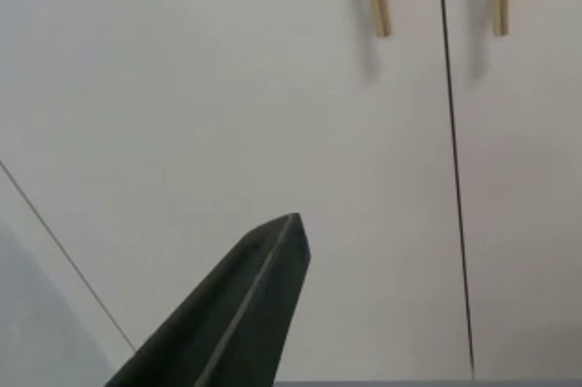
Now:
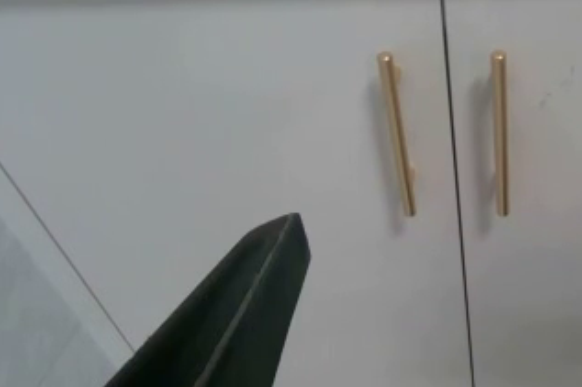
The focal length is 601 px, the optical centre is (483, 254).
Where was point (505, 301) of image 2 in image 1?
[503, 179]
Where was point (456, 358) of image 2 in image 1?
[445, 260]
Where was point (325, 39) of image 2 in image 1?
out of view
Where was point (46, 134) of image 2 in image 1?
out of view
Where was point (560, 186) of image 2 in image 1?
[570, 5]
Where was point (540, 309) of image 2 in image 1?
[545, 189]
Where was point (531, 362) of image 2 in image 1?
[534, 265]
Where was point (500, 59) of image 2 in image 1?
out of view
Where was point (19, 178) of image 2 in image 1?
out of view
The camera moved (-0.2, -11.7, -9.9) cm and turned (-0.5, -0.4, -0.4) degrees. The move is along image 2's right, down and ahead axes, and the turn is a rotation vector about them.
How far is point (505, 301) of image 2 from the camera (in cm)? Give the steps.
Same point in image 1: (503, 179)
Lens distortion: small
Corrected for the turn = (503, 179) rotated by (0.5, 0.4, 0.4) degrees = (508, 174)
Parallax in y = 174 - 301 = -127 px
Pixels from centre = 174 - 254 = -80 px
Depth = (focal length × move down - pixels from centre × move ahead) / parallax = (601 × (-11.7) - (-80) × (-9.9)) / (-127) = (-7031.7 - 792) / (-127) = -7823.7 / (-127) = 61.6 cm
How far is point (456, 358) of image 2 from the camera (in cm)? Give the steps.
Same point in image 1: (445, 260)
Lens distortion: small
Corrected for the turn = (445, 260) rotated by (0.5, 0.4, 0.4) degrees = (449, 255)
Parallax in y = 255 - 358 = -103 px
Pixels from centre = 255 - 254 = 1 px
Depth = (focal length × move down - pixels from centre × move ahead) / parallax = (601 × (-11.7) - 1 × (-9.9)) / (-103) = (-7031.7 - (-9.9)) / (-103) = -7021.8 / (-103) = 68.2 cm
